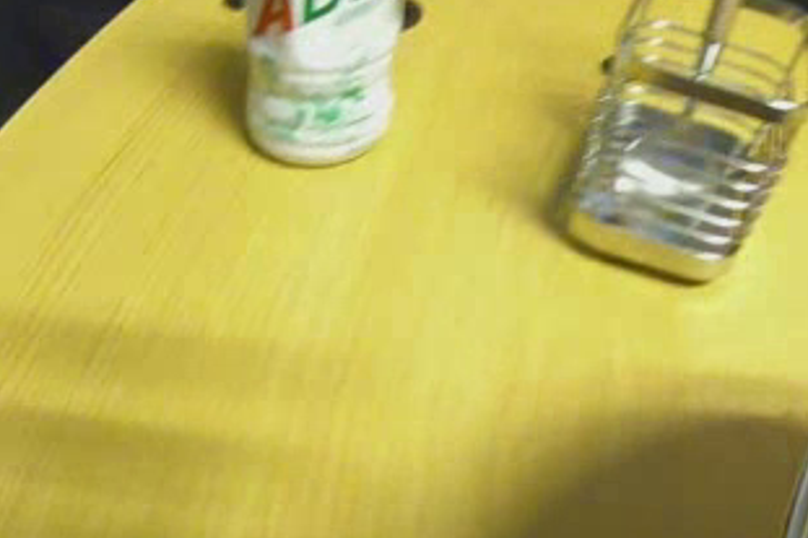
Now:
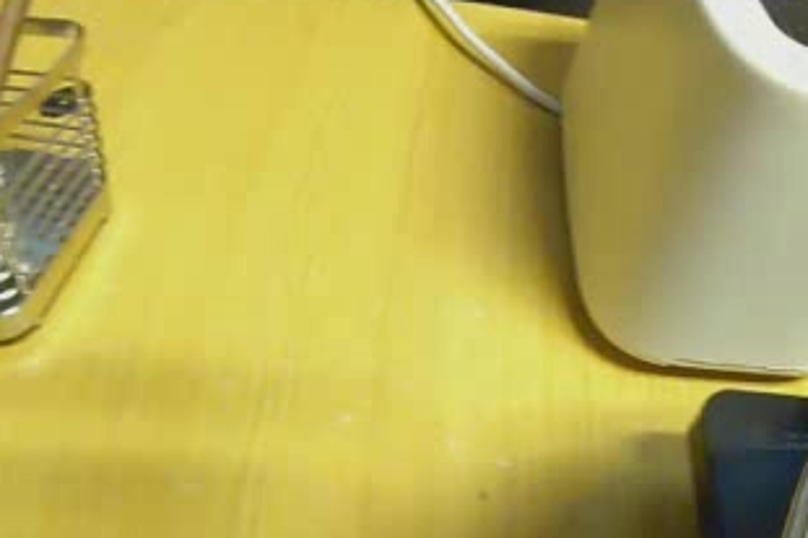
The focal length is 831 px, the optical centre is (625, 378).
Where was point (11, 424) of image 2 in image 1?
[735, 362]
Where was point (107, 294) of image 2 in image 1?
[773, 256]
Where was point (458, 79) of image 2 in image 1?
out of view
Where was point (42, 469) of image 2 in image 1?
[783, 405]
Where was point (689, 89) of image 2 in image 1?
out of view
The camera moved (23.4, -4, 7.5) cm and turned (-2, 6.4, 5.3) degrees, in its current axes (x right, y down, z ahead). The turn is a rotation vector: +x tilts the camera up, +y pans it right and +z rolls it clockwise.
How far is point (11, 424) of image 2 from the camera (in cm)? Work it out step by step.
In image 1: (735, 362)
Lens distortion: too large to triangulate
Estimated depth ≈ 24.9 cm
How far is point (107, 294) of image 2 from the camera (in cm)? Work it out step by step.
In image 1: (773, 256)
Lens distortion: too large to triangulate
Estimated depth ≈ 29.6 cm
